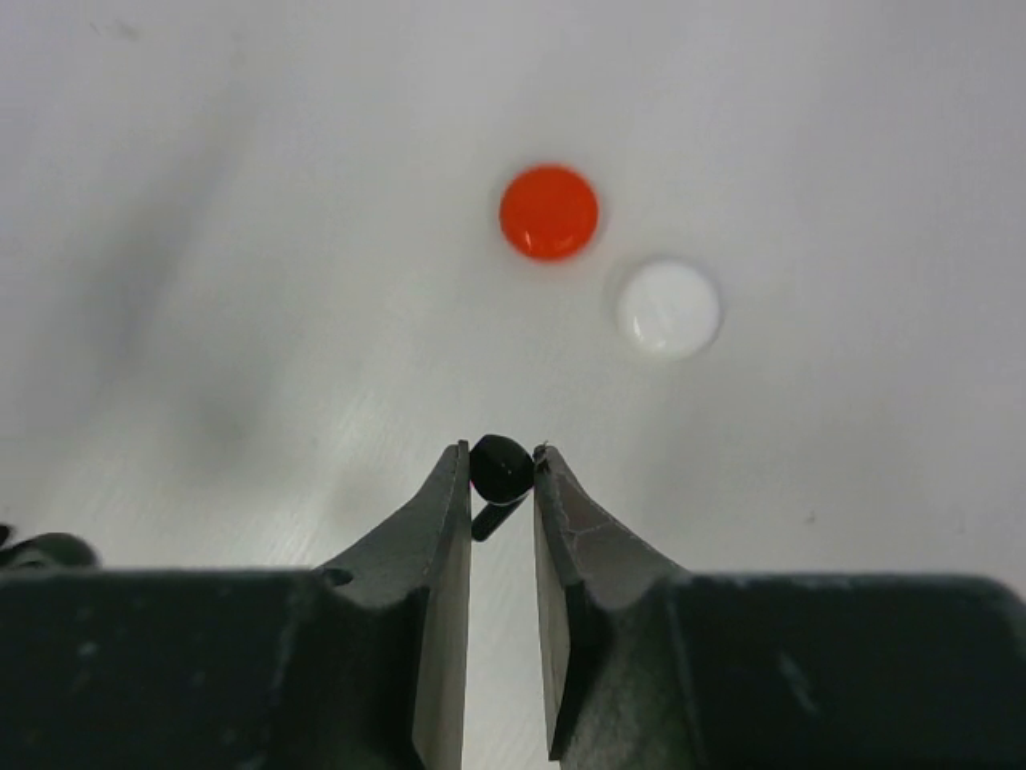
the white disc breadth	4.8 cm
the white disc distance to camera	29.5 cm
